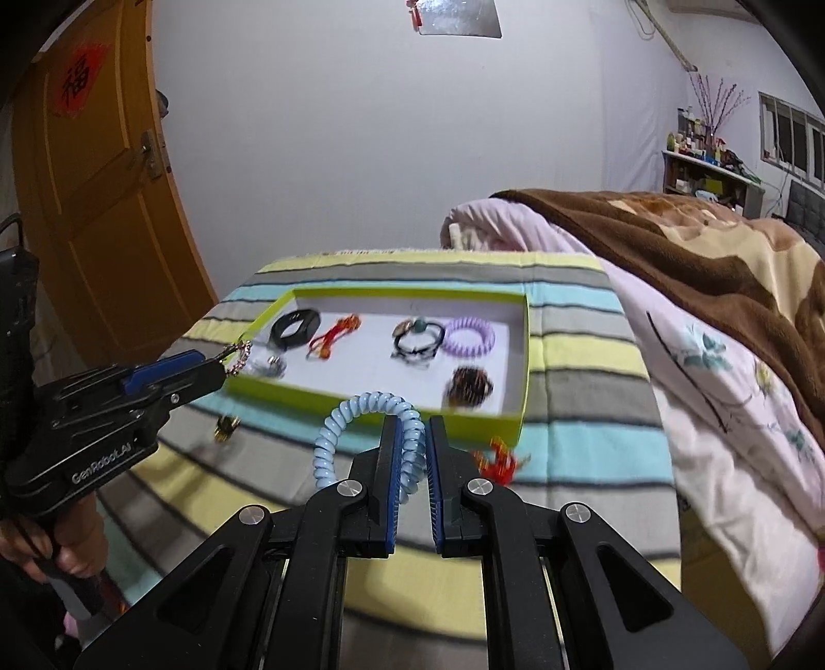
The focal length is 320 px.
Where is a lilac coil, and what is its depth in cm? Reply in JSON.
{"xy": [482, 327], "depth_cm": 29.9}
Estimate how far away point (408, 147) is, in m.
1.156
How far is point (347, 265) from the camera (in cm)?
48.9
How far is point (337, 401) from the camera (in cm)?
22.1
